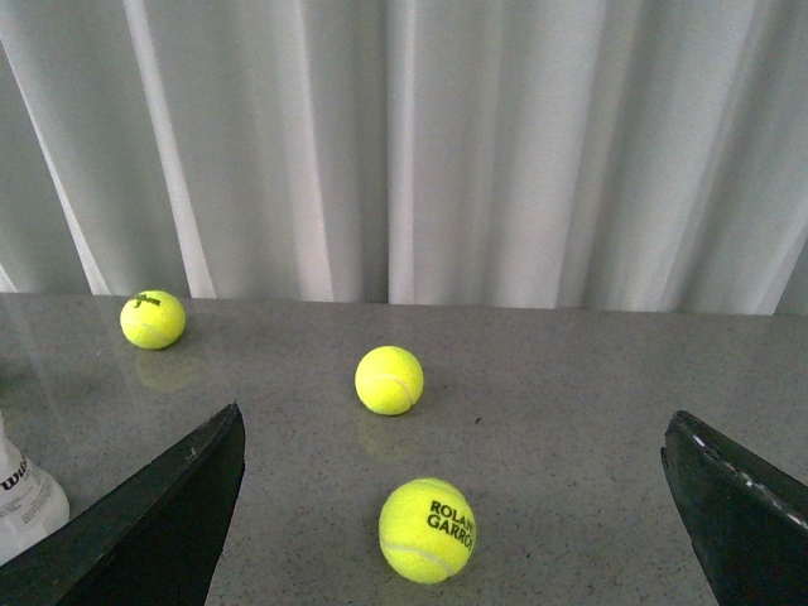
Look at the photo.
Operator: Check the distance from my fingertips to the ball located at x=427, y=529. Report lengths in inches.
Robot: Approx. 10.0 inches
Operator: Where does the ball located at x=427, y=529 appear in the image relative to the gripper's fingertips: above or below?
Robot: Below
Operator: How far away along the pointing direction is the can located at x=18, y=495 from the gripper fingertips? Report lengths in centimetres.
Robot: Approx. 16.1 centimetres
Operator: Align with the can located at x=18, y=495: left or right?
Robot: Left
